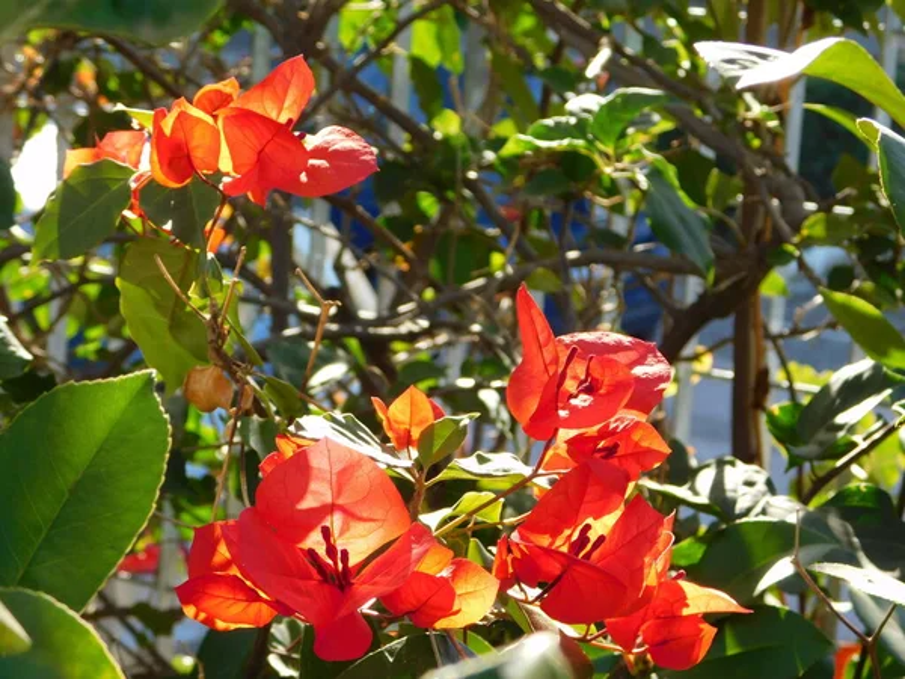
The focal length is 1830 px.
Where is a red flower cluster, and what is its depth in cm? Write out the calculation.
Position in the image: (593, 495)
Endpoints: (524, 290), (653, 661)
Size in the image = sqrt((653 - 524)^2 + (661 - 290)^2) = 393 px
Actual size: about 13.0 cm
Depth = focal length * actual size / size in the image = 1830 * 13.0 / 393 = 60.5 cm
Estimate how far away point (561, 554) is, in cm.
58.5
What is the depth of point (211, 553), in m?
0.603
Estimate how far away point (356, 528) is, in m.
0.570
